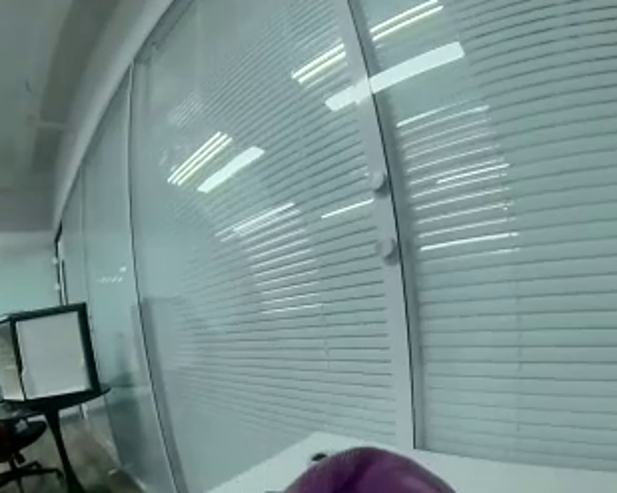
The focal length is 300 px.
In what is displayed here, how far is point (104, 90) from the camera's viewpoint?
167.5 centimetres

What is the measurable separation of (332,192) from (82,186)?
2.381 metres

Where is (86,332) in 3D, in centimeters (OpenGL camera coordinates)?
(-107.1, -35.0, -121.1)

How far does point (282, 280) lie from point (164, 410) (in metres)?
0.893

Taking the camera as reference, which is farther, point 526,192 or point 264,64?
point 264,64

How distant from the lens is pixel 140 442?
127.9 centimetres

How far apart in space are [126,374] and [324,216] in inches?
56.53

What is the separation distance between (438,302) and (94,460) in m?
2.991

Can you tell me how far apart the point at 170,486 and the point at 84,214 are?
77.43 inches

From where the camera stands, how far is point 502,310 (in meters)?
0.380

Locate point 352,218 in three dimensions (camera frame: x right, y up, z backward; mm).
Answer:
(77, 50, -543)

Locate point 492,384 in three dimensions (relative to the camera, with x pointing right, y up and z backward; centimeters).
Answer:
(27.5, -18.6, -36.9)

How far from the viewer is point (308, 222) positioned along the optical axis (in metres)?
0.608

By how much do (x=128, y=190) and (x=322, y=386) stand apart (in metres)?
1.225

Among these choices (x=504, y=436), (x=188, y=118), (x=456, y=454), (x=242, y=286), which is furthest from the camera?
(x=188, y=118)

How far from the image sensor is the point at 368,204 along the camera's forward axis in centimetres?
52.5

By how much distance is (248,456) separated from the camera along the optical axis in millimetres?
686

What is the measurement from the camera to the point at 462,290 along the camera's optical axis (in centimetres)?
42.0

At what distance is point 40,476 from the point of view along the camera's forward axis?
1.455 m

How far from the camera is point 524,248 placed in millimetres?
373

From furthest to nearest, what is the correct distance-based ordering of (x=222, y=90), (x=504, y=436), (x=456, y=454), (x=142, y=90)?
(x=142, y=90) > (x=222, y=90) > (x=456, y=454) > (x=504, y=436)

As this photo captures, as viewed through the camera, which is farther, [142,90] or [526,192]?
[142,90]
